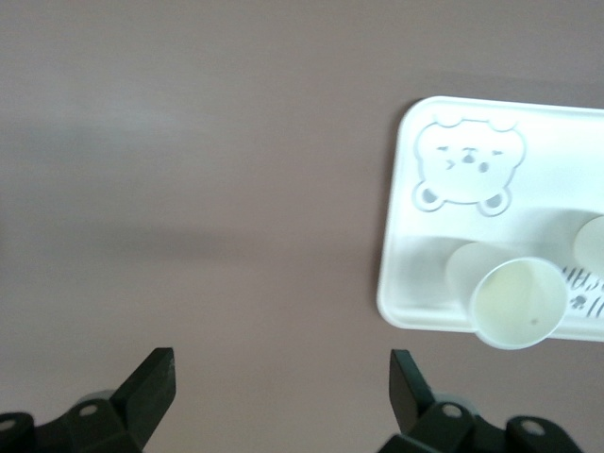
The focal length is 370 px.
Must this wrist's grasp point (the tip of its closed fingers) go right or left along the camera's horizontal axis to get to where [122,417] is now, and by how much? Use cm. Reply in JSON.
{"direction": "left", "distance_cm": 4.7}

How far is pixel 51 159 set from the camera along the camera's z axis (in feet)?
1.12

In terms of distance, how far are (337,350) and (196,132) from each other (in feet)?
0.85

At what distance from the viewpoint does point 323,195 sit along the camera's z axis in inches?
13.74

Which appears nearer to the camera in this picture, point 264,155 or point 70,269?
point 264,155

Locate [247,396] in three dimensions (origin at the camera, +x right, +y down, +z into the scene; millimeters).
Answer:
(-63, 182, 399)

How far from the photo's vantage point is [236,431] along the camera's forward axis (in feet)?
1.34

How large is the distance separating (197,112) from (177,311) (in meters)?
0.20

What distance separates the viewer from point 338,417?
0.40 meters

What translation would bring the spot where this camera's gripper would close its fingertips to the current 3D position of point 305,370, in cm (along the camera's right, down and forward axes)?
(1.1, 8.8, 22.7)

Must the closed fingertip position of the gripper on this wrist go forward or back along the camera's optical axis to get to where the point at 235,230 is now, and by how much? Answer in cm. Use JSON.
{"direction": "forward", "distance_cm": 19.3}

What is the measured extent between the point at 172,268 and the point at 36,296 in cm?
14.7

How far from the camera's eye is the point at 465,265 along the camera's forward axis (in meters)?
0.34

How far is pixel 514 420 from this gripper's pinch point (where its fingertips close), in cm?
9.4

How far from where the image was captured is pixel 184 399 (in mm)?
401

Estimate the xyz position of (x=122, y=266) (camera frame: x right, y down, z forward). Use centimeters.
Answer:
(-18.4, 3.6, 36.6)

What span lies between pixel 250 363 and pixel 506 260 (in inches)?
10.76

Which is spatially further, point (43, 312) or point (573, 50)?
point (43, 312)

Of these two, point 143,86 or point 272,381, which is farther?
point 272,381

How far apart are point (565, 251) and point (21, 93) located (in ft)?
1.76

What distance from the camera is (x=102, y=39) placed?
1.045 ft

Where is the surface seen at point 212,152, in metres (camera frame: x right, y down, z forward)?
(-0.086, -0.073, 0.340)

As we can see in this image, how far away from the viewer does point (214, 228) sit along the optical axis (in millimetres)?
357

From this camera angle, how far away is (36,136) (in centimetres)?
33.8

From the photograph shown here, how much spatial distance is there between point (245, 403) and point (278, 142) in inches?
11.09
